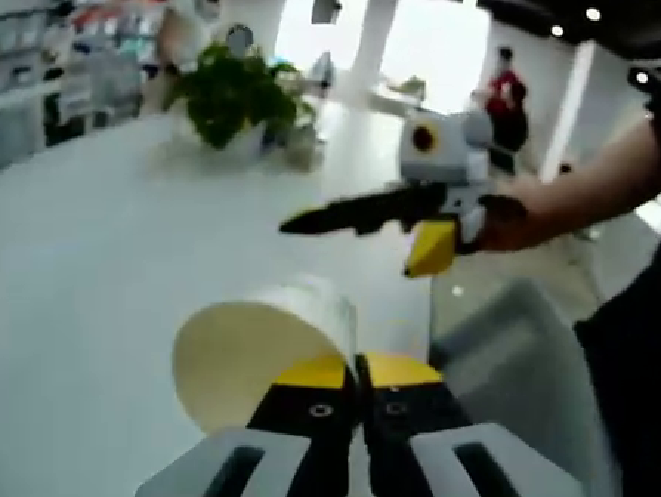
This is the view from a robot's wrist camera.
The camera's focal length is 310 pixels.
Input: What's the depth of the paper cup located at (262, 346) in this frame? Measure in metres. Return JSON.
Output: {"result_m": 0.100}
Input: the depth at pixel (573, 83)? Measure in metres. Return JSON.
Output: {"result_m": 3.221}
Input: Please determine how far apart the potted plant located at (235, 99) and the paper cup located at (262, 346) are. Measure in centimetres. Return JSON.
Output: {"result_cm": 68.1}
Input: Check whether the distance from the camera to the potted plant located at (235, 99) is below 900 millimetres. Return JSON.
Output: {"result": true}
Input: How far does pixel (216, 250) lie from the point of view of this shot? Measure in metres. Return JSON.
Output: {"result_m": 0.492}
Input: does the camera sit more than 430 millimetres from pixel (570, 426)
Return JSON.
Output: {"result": false}
